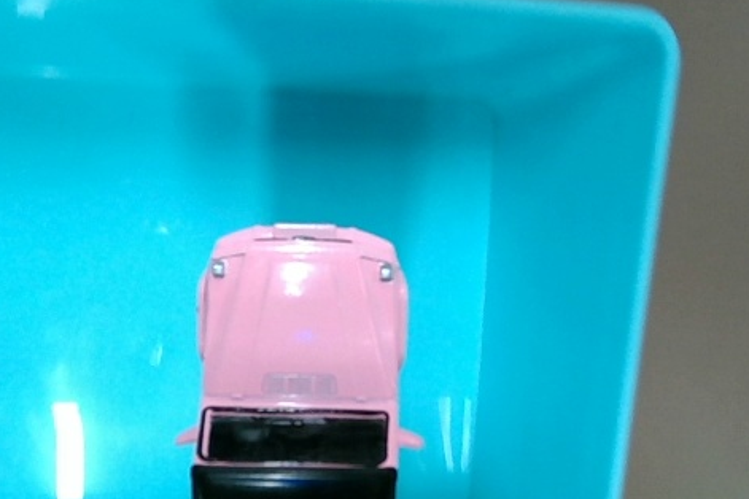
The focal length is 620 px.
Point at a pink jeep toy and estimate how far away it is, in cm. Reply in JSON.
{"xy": [302, 302], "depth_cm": 15.0}
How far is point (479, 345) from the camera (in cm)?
30.1
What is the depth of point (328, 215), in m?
0.270
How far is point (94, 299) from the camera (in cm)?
26.0
